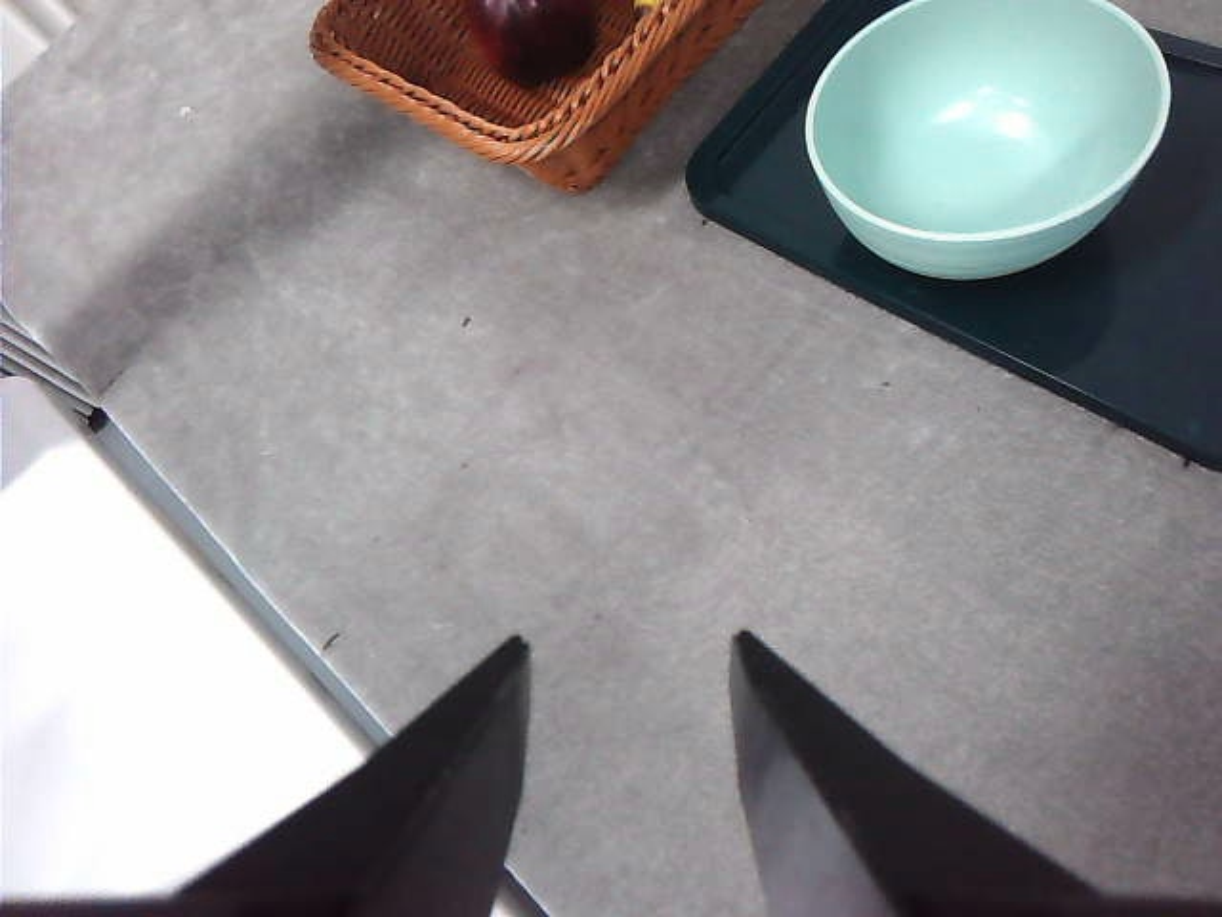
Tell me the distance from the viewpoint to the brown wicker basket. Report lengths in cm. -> 47.7
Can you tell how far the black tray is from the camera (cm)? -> 31.5
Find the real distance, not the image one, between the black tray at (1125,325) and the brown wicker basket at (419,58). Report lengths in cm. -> 37.9
